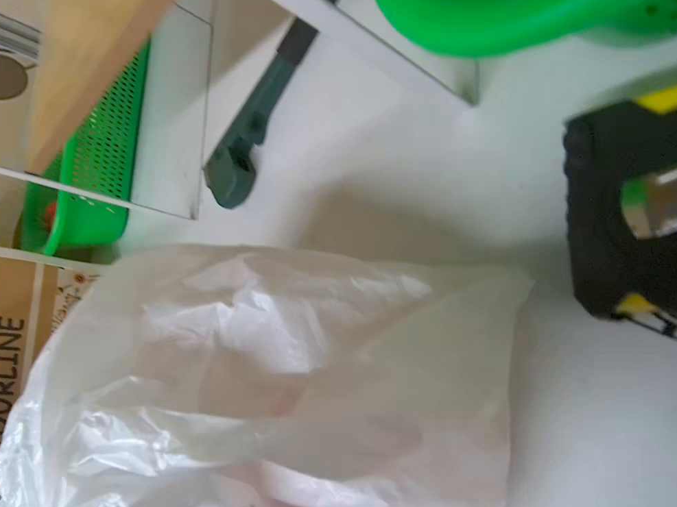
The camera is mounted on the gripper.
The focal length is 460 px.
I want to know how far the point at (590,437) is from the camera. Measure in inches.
About 8 inches

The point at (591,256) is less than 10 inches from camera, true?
Yep

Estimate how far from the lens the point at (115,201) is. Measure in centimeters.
About 39 centimeters

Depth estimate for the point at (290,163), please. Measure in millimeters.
About 356 millimeters

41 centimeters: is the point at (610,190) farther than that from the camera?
Nope

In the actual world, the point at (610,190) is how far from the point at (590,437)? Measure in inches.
About 3 inches

